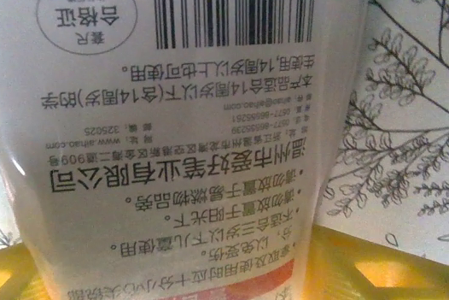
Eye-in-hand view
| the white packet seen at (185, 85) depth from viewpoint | 6cm |
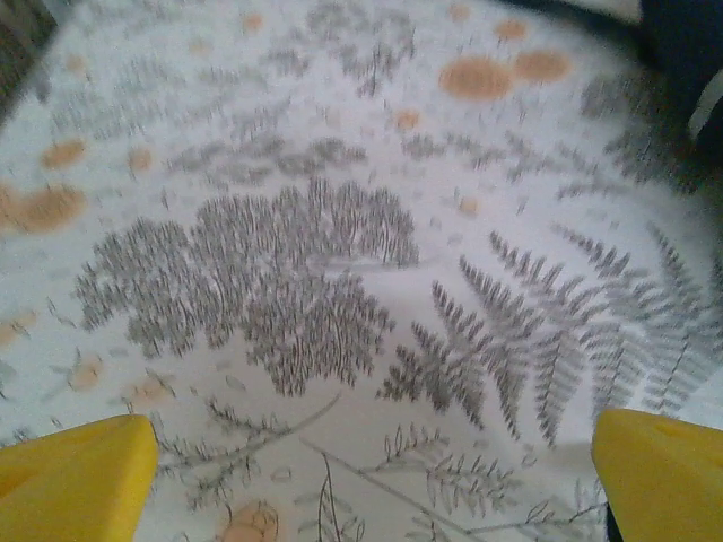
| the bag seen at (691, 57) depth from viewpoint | 19cm |
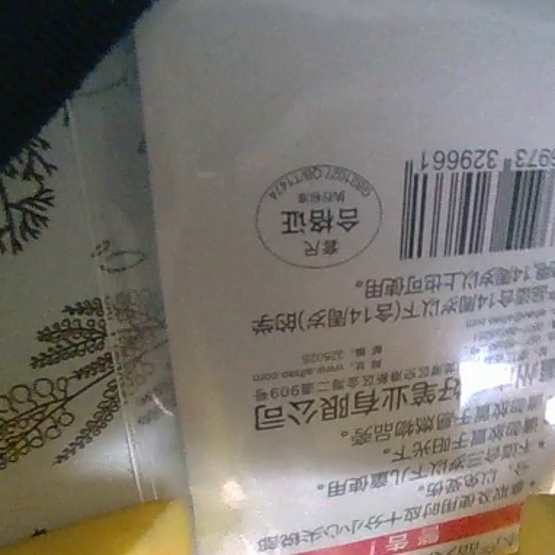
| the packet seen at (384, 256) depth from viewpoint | 8cm |
